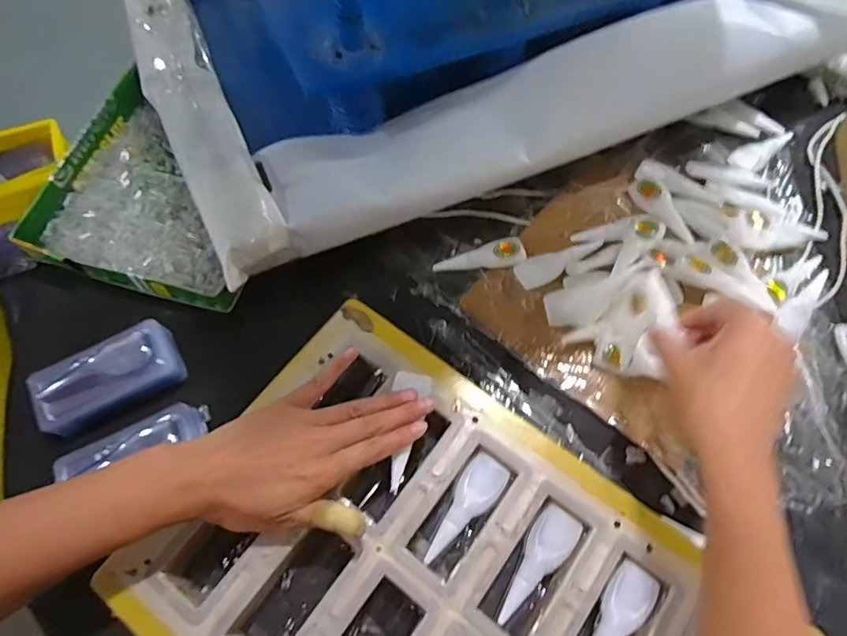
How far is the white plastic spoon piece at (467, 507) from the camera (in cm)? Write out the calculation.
Edge pixels: (497, 461), (424, 563)
Real span ≈ 9.2 cm
Span in the image = √((497 − 424)² + (563 − 461)²) = 125 px
Focal length ≈ 530 px
Depth = focal length × real span / span in the image = 530 × 9.2 / 125 = 39.0 cm
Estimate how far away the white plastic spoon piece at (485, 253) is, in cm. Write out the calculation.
Edge pixels: (432, 269), (525, 249)
Real span ≈ 9.0 cm
Span in the image = √((525 − 432)² + (269 − 249)²) = 95 px
Depth = focal length × real span / span in the image = 530 × 9.0 / 95 = 50.2 cm
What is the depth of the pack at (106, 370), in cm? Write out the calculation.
Edge pixels: (34, 413), (176, 346)
Real span ≈ 13.0 cm
Span in the image = √((176 − 34)² + (413 − 346)²) = 157 px
Depth = focal length × real span / span in the image = 530 × 13.0 / 157 = 43.9 cm
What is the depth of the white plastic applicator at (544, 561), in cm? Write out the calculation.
Edge pixels: (566, 512), (500, 625)
Real span ≈ 9.3 cm
Span in the image = √((566 − 500)² + (625 − 512)²) = 131 px
Depth = focal length × real span / span in the image = 530 × 9.3 / 131 = 37.6 cm
